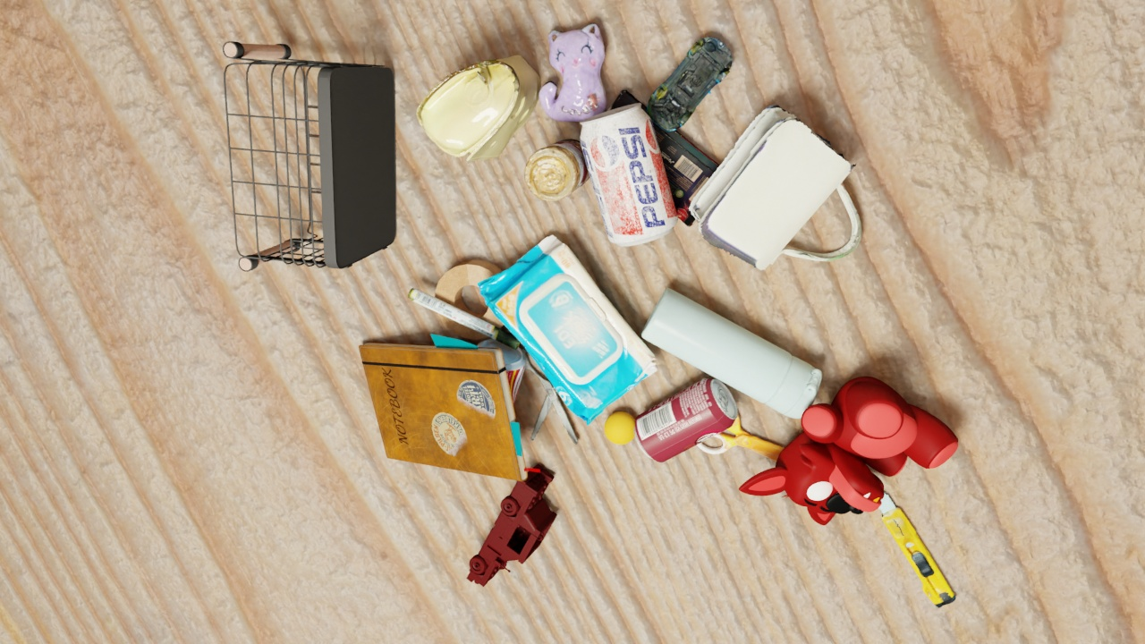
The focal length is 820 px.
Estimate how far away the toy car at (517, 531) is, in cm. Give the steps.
Opposite edges: (548, 468), (483, 584)
Physical size parallel to the image plane: about 17.2 cm
Apparent size = sqrt((548 - 483)^2 + (584 - 468)^2) = 133 px
Depth = focal length * physical size / apparent size = 820 * 17.2 / 133 = 106.0 cm
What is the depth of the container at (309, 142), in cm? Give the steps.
Opposite edges: (286, 45), (286, 263)
Physical size parallel to the image plane: about 24.2 cm
Apparent size = 263 - 45 = 218 px
Depth = focal length * physical size / apparent size = 820 * 24.2 / 218 = 91.0 cm
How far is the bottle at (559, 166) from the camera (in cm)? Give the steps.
Opposite edges: (526, 184), (585, 161)
Physical size parallel to the image plane: about 6.8 cm
Apparent size = sqrt((585 - 526)^2 + (184 - 161)^2) = 63 px
Depth = focal length * physical size / apparent size = 820 * 6.8 / 63 = 88.5 cm
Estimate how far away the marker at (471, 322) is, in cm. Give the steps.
Opposite edges: (408, 292), (520, 346)
Physical size parallel to the image plane: about 14.9 cm
Apparent size = sqrt((520 - 408)^2 + (346 - 292)^2) = 124 px
Depth = focal length * physical size / apparent size = 820 * 14.9 / 124 = 98.5 cm
